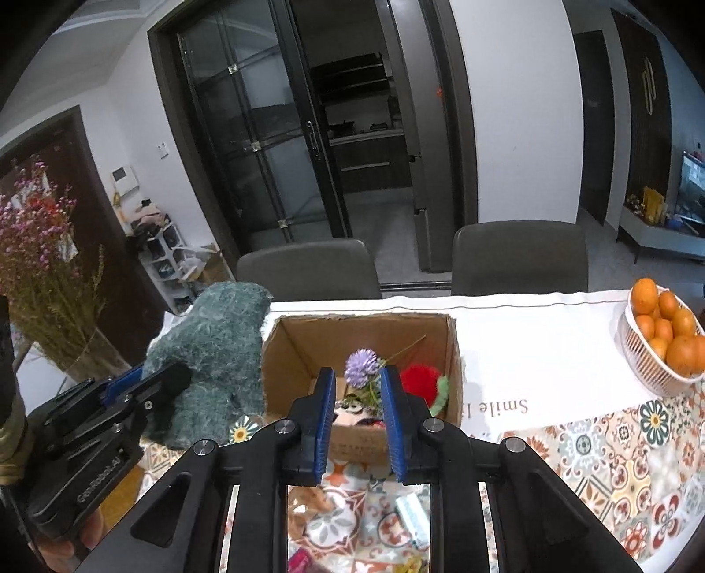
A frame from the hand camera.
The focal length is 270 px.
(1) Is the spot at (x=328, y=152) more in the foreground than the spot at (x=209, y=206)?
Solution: yes
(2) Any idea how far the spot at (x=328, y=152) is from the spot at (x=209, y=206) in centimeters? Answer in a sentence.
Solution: The straight-line distance between the spot at (x=328, y=152) and the spot at (x=209, y=206) is 81.8 cm.
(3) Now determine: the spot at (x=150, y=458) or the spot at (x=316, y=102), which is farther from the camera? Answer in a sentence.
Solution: In this photo, of the spot at (x=150, y=458) and the spot at (x=316, y=102), the more distant one is the spot at (x=316, y=102).
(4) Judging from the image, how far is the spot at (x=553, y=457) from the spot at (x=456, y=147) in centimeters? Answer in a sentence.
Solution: Taking depth into account, the spot at (x=553, y=457) and the spot at (x=456, y=147) are 128.6 cm apart.
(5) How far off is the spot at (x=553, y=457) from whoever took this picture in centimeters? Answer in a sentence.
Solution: From the viewpoint of this photo, the spot at (x=553, y=457) is 25.9 cm away.
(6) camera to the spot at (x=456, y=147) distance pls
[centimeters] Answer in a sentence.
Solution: The z-distance from the camera to the spot at (x=456, y=147) is 108.5 cm.
